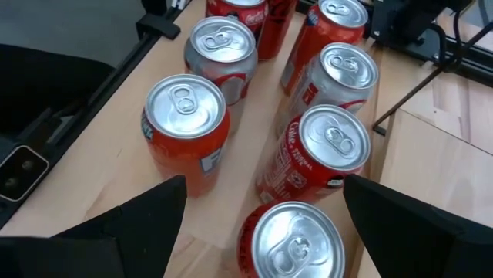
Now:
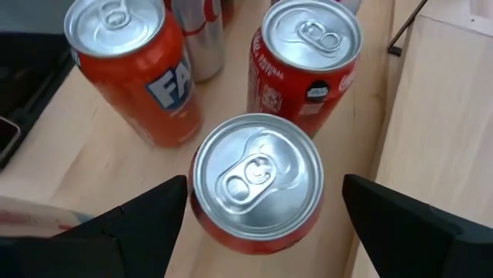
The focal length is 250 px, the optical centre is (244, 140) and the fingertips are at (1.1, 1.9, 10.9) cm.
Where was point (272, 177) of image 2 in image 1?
[308, 256]
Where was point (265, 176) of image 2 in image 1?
[303, 255]
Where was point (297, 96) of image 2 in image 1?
[320, 182]
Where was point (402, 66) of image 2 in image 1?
[386, 147]
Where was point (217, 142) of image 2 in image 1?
[268, 221]
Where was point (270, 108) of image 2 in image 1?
[293, 185]
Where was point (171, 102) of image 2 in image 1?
[210, 167]
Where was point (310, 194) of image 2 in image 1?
[333, 272]
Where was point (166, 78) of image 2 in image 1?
[214, 153]
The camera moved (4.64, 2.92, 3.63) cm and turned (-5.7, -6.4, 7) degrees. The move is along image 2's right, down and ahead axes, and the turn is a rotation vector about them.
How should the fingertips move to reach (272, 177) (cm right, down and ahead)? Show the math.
Match in image 1: (308, 256)
Lens distortion: small
Without the rotation = (308, 256) rotated by (5.7, 6.4, -7) degrees = (348, 221)
Shift in x = 348 - 272 = 76 px
Pixels from centre = 348 - 244 = 104 px
Depth = (focal length * move right - pixels from centre * move ahead) / shift = (250 * 4.64 - 104 * 3.63) / 76 = (1160 - 377.52) / 76 = 782.48 / 76 = 10.3 cm
Right of the camera = (x - centre x) * depth / focal length = (272 - 244) * 10.3 / 250 = 1.2 cm
Down from the camera = (y - centre y) * depth / focal length = (177 - 140) * 10.3 / 250 = 1.5 cm
Offset = (right, down, depth) - fingertips = (1.2, 1.5, 10.3) - (1.1, 1.9, 10.9) = (0.1, -0.4, -0.6) cm
Would closing now pinch that exact spot? yes
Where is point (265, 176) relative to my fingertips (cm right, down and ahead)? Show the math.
Match in image 1: (303, 255)
Lens distortion: small
Without the rotation = (303, 255) rotated by (5.7, 6.4, -7) degrees = (343, 220)
Shift in x = 343 - 265 = 78 px
Pixels from centre = 343 - 244 = 99 px
Depth = (focal length * move right - pixels from centre * move ahead) / shift = (250 * 4.64 - 99 * 3.63) / 78 = (1160 - 359.37) / 78 = 800.63 / 78 = 10.3 cm
Right of the camera = (x - centre x) * depth / focal length = (265 - 244) * 10.3 / 250 = 0.9 cm
Down from the camera = (y - centre y) * depth / focal length = (176 - 140) * 10.3 / 250 = 1.5 cm
Offset = (right, down, depth) - fingertips = (0.9, 1.5, 10.3) - (1.1, 1.9, 10.9) = (-0.2, -0.4, -0.6) cm
Would closing now pinch that exact spot? yes
